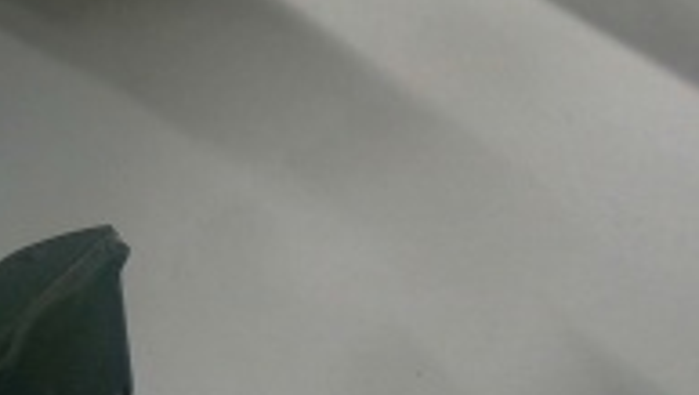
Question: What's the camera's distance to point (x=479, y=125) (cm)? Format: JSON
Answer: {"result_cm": 16.2}

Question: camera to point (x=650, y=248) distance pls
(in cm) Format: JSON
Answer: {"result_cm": 14.5}

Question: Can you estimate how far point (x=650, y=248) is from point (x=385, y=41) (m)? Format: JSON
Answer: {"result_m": 0.072}

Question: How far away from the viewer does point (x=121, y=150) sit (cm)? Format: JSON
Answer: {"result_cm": 16.4}

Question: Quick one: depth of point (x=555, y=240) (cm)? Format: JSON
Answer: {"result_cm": 14.7}

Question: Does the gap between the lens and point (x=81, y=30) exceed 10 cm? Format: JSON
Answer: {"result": true}

